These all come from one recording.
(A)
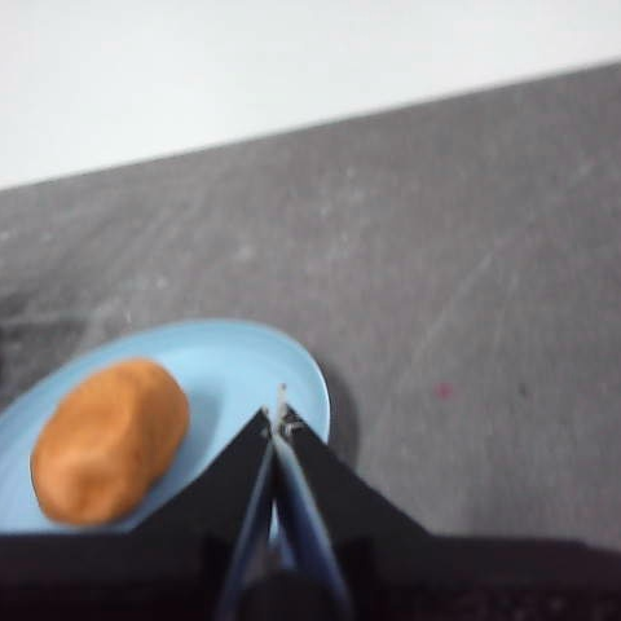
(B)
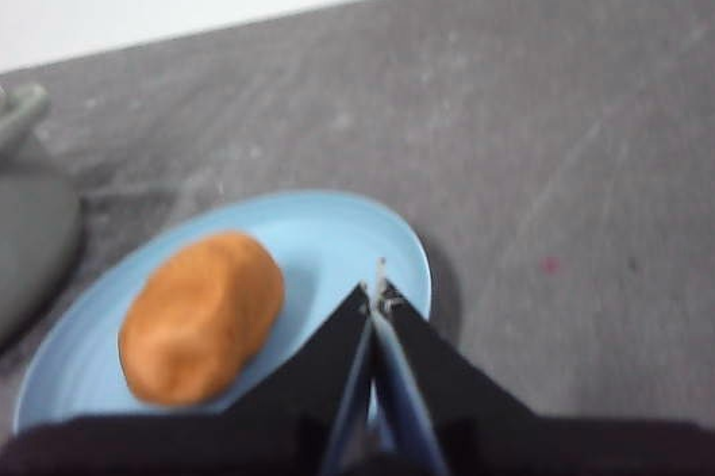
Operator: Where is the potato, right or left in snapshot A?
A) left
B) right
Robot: A
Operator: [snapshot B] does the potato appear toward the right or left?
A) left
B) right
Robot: A
